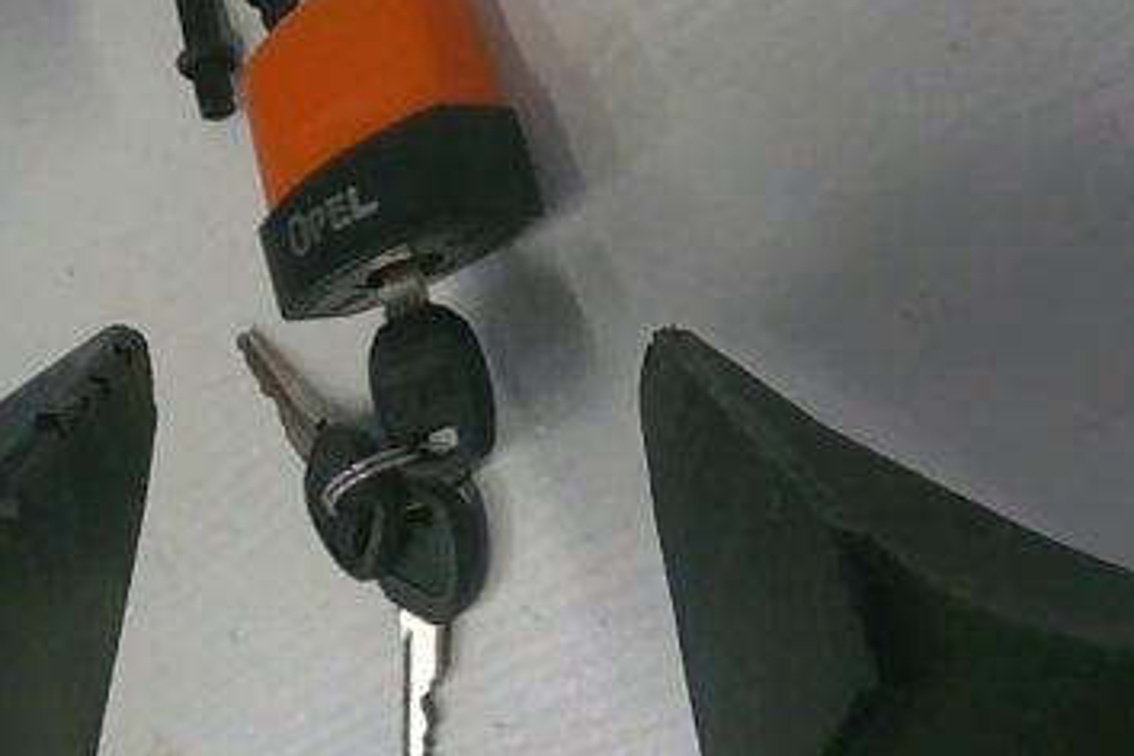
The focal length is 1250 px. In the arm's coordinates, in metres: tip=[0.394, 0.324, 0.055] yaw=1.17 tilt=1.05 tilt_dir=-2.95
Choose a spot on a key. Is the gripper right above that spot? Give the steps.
Key: pixel (430, 581)
Going straight down, the gripper lands at: (580, 316)
Error right in the image ≈ -0.025 m
Error up in the image ≈ -0.043 m
Image right, in the arm's axes = (cos(yaw), sin(yaw)) = (cos(1.17), sin(1.17)) = (0.390, 0.921)
Image up, in the arm's axes = (-sin(yaw), cos(yaw)) = (-0.921, 0.390)
Move = error right · image right + error up · image up = -0.025 · (0.390, 0.921) + (-0.043) · (-0.921, 0.390) = (0.030, -0.040) m
New position = tip + move = (0.394, 0.324) + (0.030, -0.040) = (0.424, 0.284) m
Distance to move = √(0.030² + (-0.040)²) = 0.050 m
Lined up (within 0.02 m)? 0.050 ≥ 0.02, so no
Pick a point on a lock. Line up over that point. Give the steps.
Lock: pixel (395, 171)
Going straight down, the gripper lands at: (580, 316)
Error right in the image ≈ -0.013 m
Error up in the image ≈ 0.021 m
Image right, in the arm's axes = (cos(yaw), sin(yaw)) = (cos(1.17), sin(1.17)) = (0.390, 0.921)
Image up, in the arm's axes = (-sin(yaw), cos(yaw)) = (-0.921, 0.390)
Move = error right · image right + error up · image up = -0.013 · (0.390, 0.921) + 0.021 · (-0.921, 0.390) = (-0.024, -0.004) m
New position = tip + move = (0.394, 0.324) + (-0.024, -0.004) = (0.370, 0.320) m
Distance to move = √((-0.024)² + (-0.004)²) = 0.024 m
Lined up already (within 0.02 m)? 0.024 ≥ 0.02, so no
